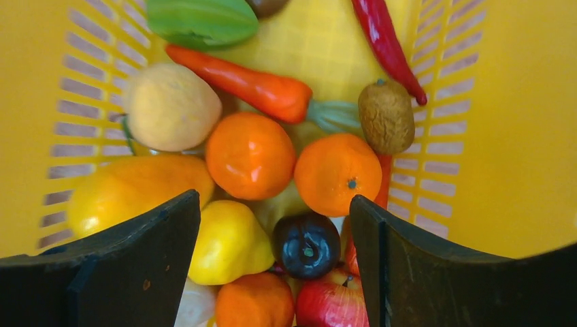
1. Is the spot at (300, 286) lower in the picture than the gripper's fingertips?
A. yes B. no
A
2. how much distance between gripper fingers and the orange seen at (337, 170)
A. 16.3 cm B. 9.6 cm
B
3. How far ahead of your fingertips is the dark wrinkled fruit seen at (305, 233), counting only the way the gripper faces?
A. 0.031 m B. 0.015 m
A
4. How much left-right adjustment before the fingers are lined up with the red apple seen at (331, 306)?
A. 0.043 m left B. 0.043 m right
B
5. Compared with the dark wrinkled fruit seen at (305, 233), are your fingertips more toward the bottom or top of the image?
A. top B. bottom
A
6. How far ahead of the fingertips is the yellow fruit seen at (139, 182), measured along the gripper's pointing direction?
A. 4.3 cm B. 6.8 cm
A
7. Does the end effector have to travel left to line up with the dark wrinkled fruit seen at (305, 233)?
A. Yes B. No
B
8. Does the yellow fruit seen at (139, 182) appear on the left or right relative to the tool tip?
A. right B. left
B
